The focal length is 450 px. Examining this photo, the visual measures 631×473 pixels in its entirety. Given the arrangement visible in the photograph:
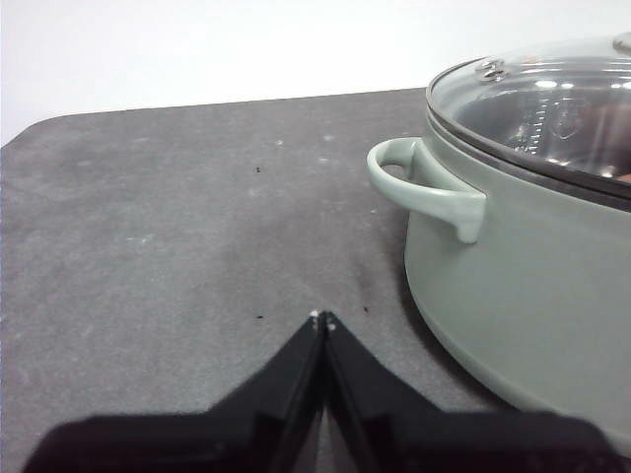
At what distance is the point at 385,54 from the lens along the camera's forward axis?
738 mm

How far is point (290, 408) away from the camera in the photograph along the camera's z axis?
0.262ft

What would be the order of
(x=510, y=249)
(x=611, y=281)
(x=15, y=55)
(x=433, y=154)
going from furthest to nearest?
(x=15, y=55) → (x=433, y=154) → (x=510, y=249) → (x=611, y=281)

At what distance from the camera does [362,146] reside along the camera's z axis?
0.558m

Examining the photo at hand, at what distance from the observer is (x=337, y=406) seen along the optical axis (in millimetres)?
100

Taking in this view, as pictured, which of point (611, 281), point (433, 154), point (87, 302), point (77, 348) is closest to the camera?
point (611, 281)

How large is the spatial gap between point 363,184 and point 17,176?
1.301 feet

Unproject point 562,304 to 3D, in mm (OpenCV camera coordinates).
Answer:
(94, 26, 177)

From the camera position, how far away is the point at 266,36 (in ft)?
2.284

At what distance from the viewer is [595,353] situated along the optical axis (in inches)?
6.89

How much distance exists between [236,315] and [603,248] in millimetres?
225

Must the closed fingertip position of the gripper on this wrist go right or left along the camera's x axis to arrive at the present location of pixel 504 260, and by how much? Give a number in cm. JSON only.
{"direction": "right", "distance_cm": 7.7}

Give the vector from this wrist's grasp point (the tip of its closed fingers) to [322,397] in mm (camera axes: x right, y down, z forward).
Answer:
(0, 15, -16)

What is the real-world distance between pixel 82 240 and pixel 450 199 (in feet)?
1.102

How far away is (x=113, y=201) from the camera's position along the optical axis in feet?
1.501

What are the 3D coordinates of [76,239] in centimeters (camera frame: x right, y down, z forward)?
(-21.7, 0.2, 39.7)

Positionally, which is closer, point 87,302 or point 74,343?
point 74,343

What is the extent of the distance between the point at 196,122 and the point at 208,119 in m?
0.020

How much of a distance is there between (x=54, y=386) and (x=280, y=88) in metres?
0.589

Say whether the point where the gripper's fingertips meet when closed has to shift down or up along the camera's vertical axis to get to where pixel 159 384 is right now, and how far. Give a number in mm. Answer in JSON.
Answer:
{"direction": "down", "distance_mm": 59}

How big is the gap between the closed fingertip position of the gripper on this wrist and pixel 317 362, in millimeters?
26

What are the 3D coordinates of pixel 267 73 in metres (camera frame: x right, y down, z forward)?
(-0.089, -0.266, 0.726)

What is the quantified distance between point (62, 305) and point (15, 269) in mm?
77

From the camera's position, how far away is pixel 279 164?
52.4cm

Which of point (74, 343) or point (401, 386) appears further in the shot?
point (74, 343)

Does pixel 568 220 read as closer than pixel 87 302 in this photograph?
Yes

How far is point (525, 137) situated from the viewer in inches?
12.11
